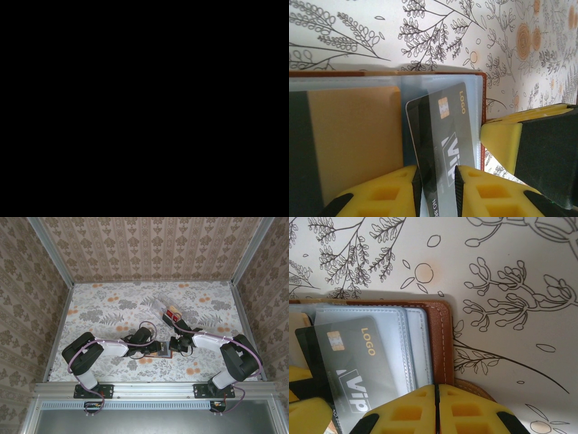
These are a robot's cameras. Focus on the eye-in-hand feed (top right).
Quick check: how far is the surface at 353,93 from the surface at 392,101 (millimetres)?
17
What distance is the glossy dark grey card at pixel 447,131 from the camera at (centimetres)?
10.3
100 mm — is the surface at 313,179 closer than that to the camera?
Yes.
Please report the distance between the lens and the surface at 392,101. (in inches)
3.2
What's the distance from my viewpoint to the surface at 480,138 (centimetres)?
14.4
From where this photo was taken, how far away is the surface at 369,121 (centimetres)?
7.3
